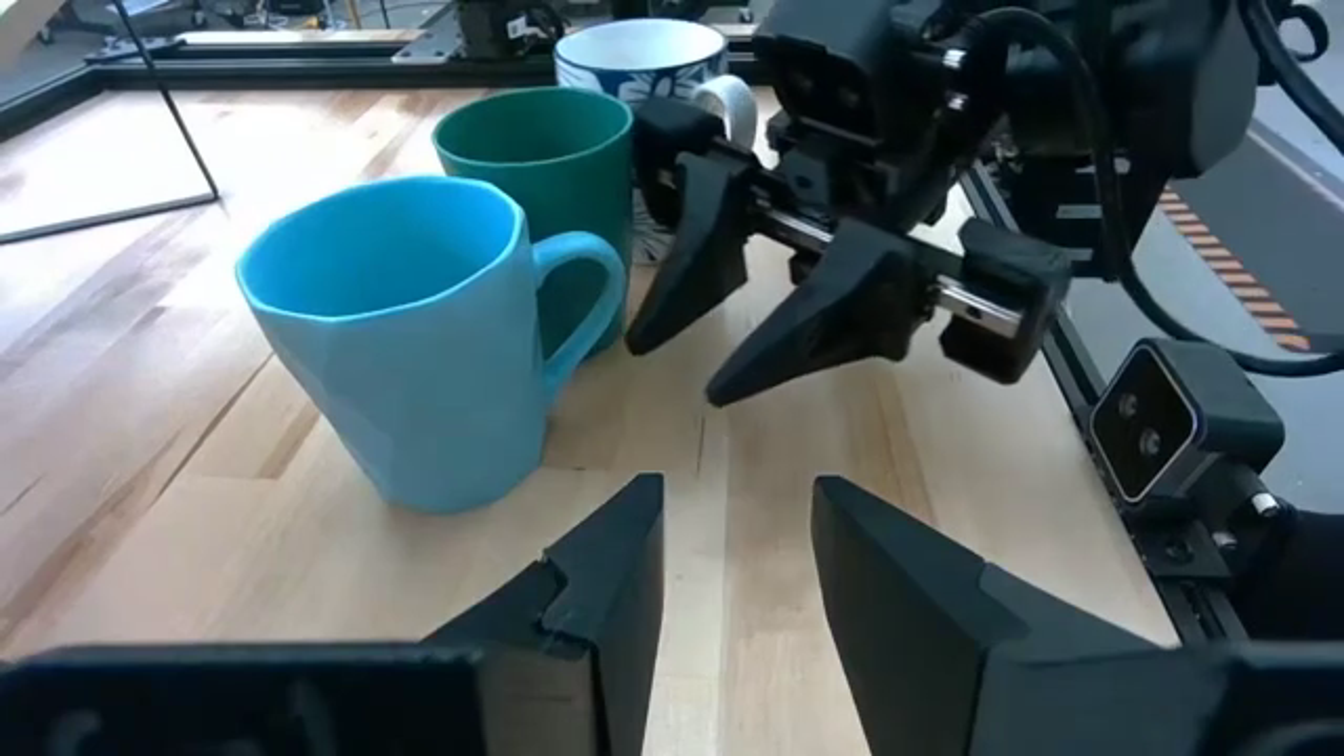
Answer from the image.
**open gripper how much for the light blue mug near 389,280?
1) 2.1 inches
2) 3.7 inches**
2)

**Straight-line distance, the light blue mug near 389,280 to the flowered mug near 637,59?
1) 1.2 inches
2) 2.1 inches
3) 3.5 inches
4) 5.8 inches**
4)

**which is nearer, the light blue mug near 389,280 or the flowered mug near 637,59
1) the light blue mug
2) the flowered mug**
1)

